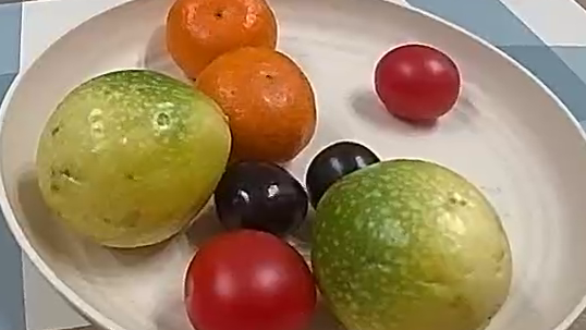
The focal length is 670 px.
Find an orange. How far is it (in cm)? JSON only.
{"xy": [212, 19], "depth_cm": 26.9}
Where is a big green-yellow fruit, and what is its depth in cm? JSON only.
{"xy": [134, 151], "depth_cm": 18.5}
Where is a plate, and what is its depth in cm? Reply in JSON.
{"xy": [509, 136], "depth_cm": 27.6}
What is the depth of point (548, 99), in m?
0.270
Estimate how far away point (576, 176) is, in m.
0.244
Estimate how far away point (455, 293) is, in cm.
16.7
